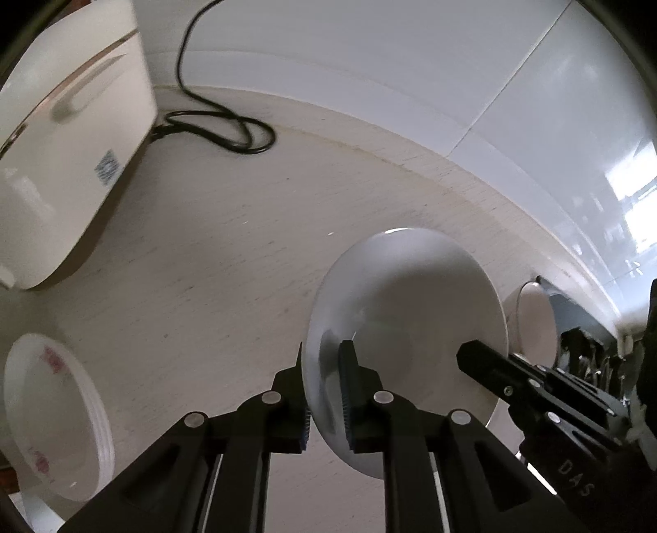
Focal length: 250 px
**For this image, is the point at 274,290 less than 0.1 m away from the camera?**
No.

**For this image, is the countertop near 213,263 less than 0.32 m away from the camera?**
Yes.

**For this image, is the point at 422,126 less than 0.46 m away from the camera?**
Yes.

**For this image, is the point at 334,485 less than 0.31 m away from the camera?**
Yes.

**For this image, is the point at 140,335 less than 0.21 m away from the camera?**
Yes.

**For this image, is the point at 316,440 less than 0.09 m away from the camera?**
No.

